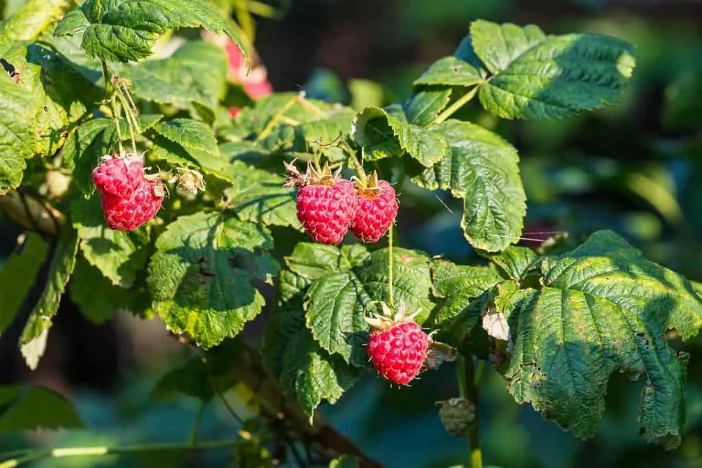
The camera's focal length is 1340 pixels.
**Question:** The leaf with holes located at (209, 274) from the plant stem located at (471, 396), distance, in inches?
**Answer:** Around 3.9 inches.

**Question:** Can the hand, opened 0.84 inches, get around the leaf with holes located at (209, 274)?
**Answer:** No.

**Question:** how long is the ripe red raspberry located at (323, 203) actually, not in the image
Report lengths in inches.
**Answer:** Around 1.0 inches.

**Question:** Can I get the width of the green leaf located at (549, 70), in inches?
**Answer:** Around 1.1 inches.

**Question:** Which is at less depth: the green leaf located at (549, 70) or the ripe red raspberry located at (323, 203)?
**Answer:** The ripe red raspberry.

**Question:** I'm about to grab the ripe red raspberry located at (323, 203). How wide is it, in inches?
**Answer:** Around 0.7 inches.

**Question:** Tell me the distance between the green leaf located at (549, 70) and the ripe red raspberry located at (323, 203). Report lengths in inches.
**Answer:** Around 4.5 inches.

